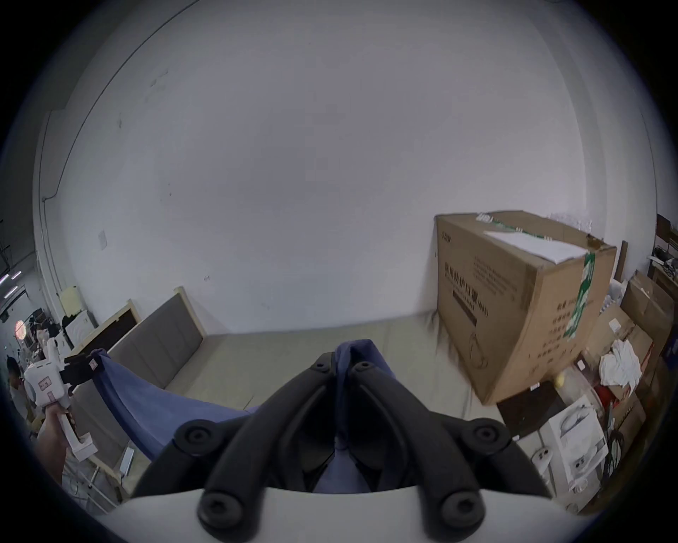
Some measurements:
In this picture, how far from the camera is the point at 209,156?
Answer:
roughly 29.4 inches
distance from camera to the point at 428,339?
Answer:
roughly 31.9 inches
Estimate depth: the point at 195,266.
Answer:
roughly 39.0 inches
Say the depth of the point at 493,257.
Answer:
roughly 17.1 inches
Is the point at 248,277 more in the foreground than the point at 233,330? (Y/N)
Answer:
Y
